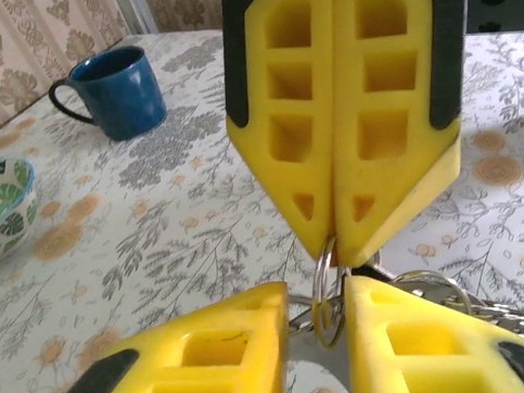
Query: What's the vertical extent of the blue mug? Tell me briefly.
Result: It stands 3.4 inches high.
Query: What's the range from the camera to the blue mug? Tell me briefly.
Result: Close to 18.4 inches.
